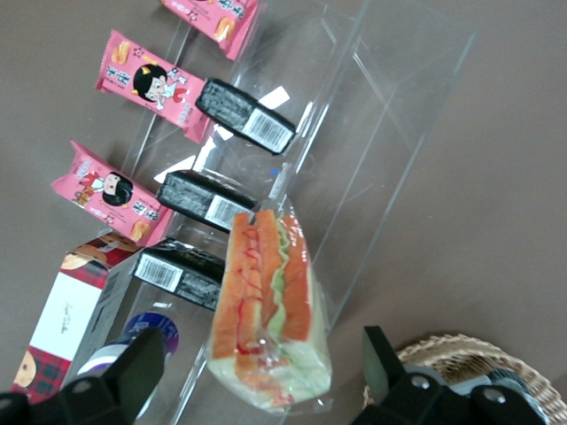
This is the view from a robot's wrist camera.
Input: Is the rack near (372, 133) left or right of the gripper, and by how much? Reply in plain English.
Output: The lateral shift required before the jaws line up with the rack near (372, 133) is 10.5 cm right.
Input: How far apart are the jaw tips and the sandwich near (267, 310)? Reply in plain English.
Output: The gap between the jaw tips and the sandwich near (267, 310) is about 1.1 cm.
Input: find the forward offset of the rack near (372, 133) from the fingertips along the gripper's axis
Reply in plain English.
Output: Depth-wise, along the approach, the rack near (372, 133) lies in front of the fingers by 24.7 cm.
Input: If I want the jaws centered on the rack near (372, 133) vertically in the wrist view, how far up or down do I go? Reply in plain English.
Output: In the wrist camera image, the vertical offset of the rack near (372, 133) from the gripper's pointing line is 11.3 cm up.
